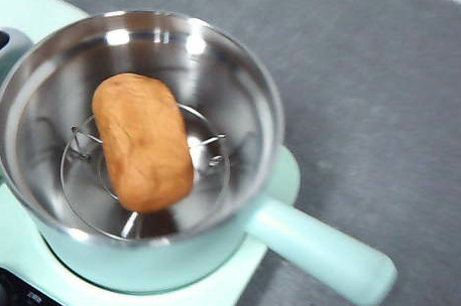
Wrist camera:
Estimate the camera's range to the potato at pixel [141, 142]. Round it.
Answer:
0.25 metres.
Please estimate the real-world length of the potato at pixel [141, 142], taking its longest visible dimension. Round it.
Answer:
0.08 metres.
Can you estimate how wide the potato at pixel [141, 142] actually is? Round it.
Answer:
0.05 metres.
